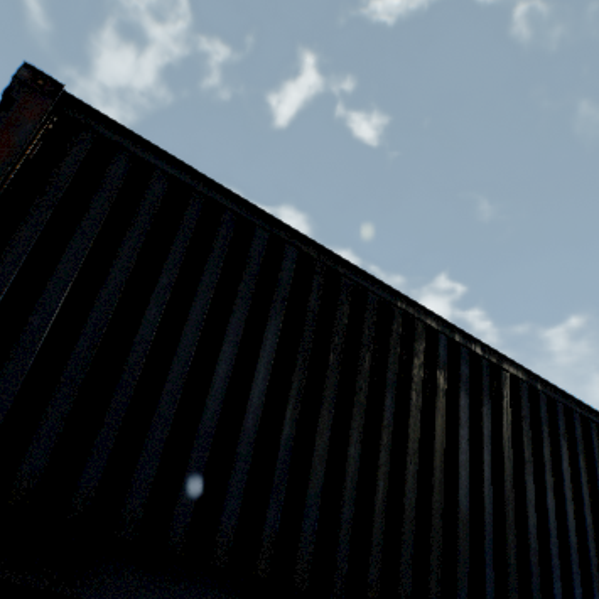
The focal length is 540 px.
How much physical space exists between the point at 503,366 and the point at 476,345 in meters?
0.41

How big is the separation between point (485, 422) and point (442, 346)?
82 centimetres

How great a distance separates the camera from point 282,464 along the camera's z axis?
366 cm

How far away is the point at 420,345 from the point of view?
198 inches

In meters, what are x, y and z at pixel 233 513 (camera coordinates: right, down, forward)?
(-0.42, 1.36, 3.31)

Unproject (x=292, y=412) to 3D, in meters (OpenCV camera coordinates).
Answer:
(-0.05, 0.84, 3.90)

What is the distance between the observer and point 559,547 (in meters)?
4.92

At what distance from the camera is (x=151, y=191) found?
4.07 metres

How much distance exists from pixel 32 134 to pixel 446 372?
389 centimetres

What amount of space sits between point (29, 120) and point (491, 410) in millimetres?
4603

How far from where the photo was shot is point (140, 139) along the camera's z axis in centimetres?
421

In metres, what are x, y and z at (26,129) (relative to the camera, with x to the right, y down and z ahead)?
(-1.81, -1.11, 3.65)

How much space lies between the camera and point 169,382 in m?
3.47

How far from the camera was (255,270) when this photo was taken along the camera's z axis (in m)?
4.30

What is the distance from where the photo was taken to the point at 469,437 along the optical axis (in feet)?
16.0

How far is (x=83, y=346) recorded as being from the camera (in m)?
3.26
